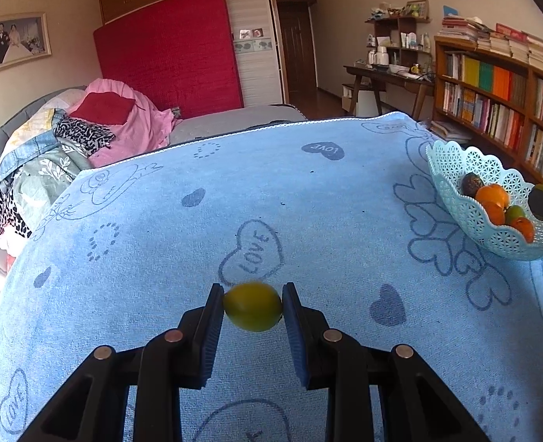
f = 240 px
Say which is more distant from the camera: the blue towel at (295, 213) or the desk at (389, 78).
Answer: The desk.
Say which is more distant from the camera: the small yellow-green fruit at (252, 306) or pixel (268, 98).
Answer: Pixel (268, 98).
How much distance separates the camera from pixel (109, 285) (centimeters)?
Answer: 18.9 centimeters.
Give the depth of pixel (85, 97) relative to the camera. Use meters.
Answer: 1.280 meters.
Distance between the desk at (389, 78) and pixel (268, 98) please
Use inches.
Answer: 75.3 inches.
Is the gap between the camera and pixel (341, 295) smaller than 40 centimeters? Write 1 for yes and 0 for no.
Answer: 1
